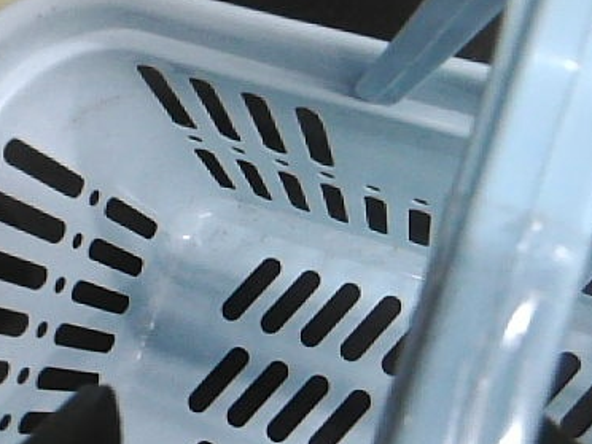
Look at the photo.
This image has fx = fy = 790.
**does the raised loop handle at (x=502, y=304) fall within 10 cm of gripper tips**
Yes.

